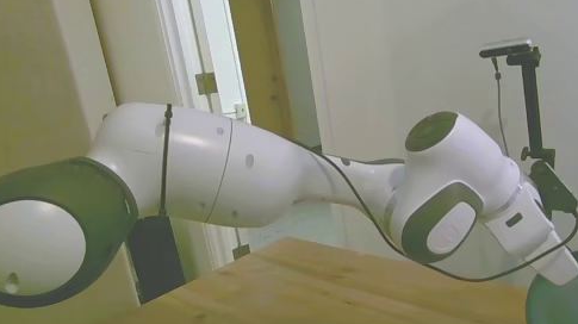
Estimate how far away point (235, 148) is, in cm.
42.4
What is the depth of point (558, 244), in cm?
55.3
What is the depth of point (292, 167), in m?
0.458
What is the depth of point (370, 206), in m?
0.617
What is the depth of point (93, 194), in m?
0.349
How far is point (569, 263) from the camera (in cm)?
56.3
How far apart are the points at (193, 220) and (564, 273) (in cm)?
43.4
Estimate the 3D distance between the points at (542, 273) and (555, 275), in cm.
1.8
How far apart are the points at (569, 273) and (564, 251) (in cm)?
3.5
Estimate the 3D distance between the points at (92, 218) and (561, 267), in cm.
50.1
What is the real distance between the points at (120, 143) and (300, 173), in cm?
16.6
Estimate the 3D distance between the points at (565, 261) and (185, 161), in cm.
44.3
